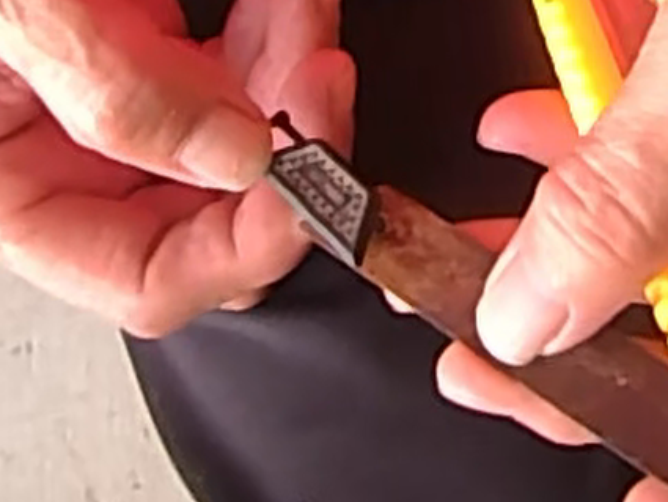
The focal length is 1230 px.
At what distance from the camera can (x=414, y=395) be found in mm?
251

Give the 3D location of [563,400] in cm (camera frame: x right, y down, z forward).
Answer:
(3.9, 2.5, 20.5)

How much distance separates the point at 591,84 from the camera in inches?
8.96

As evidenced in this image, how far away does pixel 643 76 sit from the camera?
7.43 inches

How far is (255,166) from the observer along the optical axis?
0.239m

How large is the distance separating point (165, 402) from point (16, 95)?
0.099 m

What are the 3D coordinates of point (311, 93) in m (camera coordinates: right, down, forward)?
(-0.004, -0.032, 0.253)

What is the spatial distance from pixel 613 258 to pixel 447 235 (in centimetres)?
4.4

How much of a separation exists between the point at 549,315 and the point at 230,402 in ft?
0.352

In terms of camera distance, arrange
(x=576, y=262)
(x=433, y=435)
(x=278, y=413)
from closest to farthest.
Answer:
(x=576, y=262) < (x=433, y=435) < (x=278, y=413)

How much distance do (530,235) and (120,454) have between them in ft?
2.327

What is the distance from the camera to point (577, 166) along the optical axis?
0.638ft

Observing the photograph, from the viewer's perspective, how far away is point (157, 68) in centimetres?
22.5

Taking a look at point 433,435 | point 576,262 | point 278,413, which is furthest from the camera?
point 278,413

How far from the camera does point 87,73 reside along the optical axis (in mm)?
223

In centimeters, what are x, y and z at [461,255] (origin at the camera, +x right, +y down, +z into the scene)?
(2.4, 0.1, 22.7)

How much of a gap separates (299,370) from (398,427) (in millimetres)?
32

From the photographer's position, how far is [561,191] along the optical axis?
0.197m

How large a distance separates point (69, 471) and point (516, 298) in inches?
28.64

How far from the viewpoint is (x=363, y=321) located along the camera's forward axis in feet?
0.866

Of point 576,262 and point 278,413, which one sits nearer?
point 576,262

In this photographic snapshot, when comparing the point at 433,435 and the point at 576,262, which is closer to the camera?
the point at 576,262
